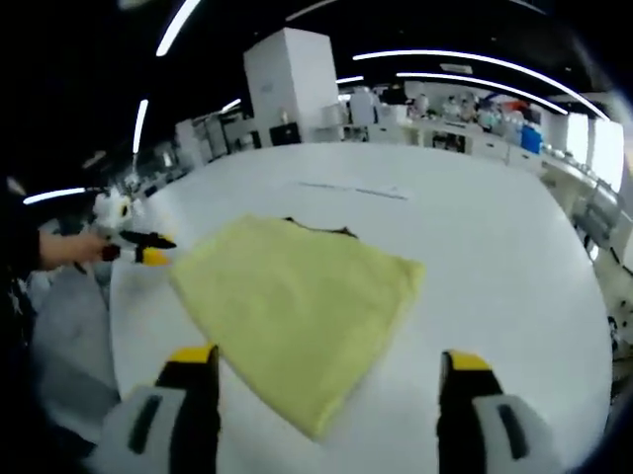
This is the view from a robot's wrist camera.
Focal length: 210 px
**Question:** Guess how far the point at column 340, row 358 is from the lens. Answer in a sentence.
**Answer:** I'd say 6.3 inches.

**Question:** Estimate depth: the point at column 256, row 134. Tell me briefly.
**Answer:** Depth: 113.4 inches.

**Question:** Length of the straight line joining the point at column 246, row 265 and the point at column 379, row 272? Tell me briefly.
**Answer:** approx 7.1 inches

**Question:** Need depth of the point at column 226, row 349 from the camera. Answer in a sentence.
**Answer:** The depth is 7.0 inches.

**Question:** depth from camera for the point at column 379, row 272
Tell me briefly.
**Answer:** Looks like 9.1 inches.

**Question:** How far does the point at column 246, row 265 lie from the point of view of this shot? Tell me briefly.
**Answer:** About 11.0 inches from the camera.

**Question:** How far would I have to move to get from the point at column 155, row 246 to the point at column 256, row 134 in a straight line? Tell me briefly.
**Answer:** Just about 131.1 inches.

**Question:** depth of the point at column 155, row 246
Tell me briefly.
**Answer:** Somewhere near 11.8 inches.

